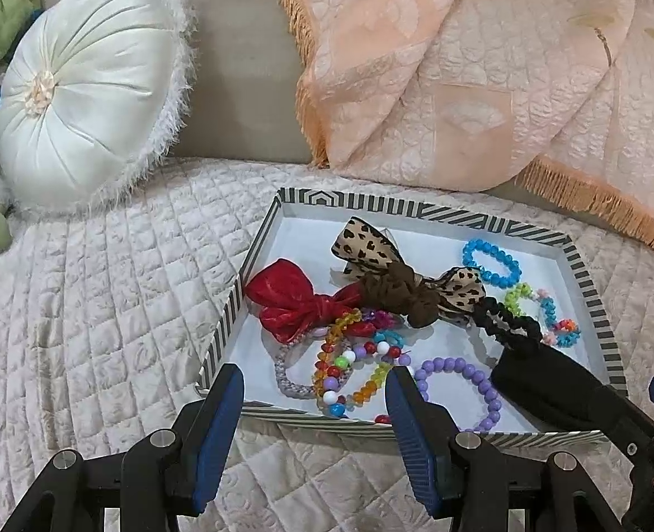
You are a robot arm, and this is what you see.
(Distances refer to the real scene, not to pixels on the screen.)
Query: Find the distance between the spot at (128, 37) and the spot at (166, 119). Roughly is fine. Spell it out.
Result: one hundred thirty millimetres
Query: farther from camera: the spot at (299, 56) than the spot at (394, 41)? Write 1 for yes and 0 for no.
Result: 1
Query: How far does the camera sit from the spot at (215, 226)? Roughly is fine. Spell it out.
Result: three hundred sixty-seven millimetres
